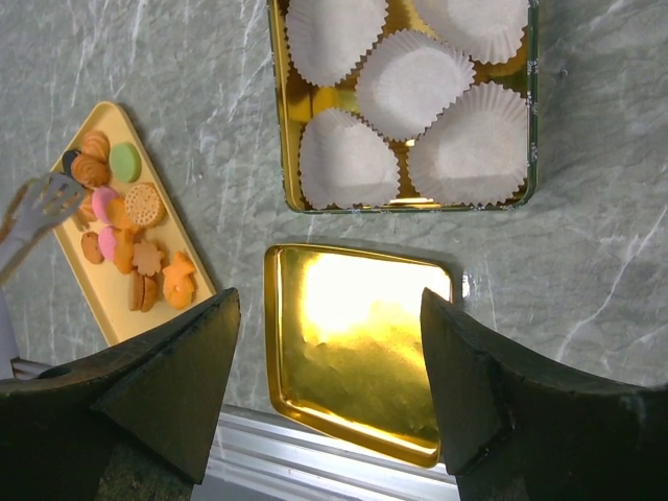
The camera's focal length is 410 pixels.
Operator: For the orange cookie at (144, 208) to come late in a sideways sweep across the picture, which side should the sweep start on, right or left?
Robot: right
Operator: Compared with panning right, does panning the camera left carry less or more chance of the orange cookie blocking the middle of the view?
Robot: more
